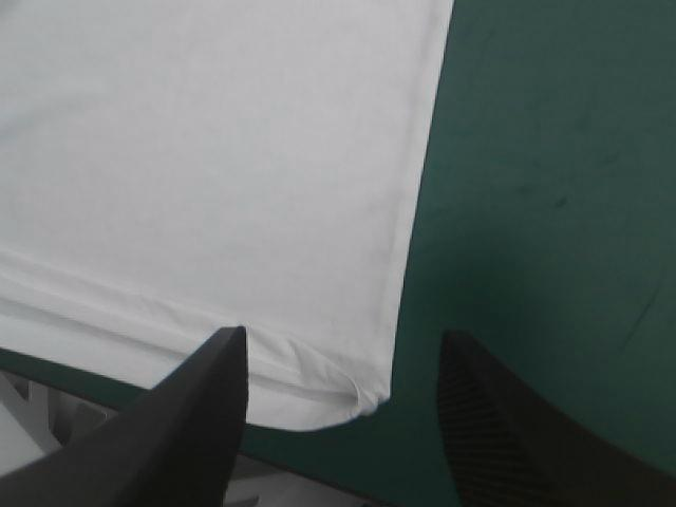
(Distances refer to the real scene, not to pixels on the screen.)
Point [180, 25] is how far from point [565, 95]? 8.9 in
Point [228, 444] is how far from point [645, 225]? 8.9 in
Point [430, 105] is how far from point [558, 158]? 2.8 in
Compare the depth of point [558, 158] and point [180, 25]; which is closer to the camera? Point [558, 158]
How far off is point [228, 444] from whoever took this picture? 4.2 in
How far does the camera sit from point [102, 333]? 13.2 in
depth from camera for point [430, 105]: 11.0 in
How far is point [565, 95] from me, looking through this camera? 10.4 in
